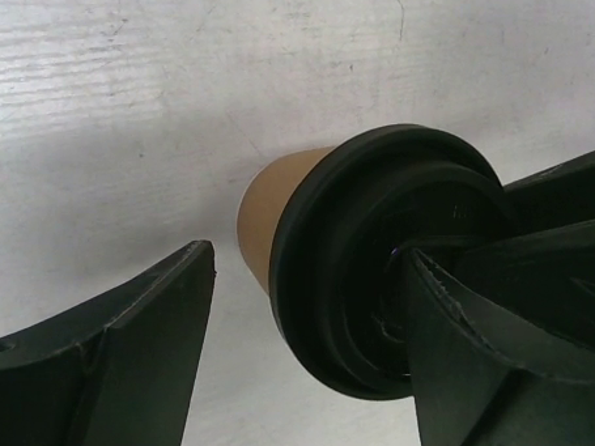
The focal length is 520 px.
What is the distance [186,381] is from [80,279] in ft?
0.356

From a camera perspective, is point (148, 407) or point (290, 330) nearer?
point (148, 407)

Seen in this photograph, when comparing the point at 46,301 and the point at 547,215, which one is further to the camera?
the point at 46,301

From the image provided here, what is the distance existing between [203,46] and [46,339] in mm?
164

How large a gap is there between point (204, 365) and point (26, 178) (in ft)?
0.365

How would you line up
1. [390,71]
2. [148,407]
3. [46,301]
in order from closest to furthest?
[148,407] < [46,301] < [390,71]

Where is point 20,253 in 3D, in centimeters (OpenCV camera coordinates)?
(-10.8, 1.2, 20.4)

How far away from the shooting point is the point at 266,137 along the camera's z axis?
0.235m

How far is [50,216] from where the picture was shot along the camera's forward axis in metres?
0.206

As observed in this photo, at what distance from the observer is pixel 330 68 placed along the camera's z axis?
24.1 centimetres

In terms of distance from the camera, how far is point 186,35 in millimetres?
213

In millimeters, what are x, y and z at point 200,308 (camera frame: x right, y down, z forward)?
(-26, 22, 139)

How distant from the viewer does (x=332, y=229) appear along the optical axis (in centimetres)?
14.3

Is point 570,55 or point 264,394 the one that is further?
point 570,55

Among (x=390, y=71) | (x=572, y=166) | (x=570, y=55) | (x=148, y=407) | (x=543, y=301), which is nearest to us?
(x=148, y=407)

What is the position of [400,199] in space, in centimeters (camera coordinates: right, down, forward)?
(2.9, -0.7, 14.2)

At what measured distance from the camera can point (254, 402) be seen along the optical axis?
0.256 meters

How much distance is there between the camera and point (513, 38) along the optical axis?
11.07 inches

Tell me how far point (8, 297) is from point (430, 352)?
173 mm

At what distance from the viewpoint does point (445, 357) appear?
0.092m

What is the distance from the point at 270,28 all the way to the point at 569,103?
0.653ft

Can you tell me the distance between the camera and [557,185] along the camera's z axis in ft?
0.532

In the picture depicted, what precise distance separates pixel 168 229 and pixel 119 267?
0.025 metres
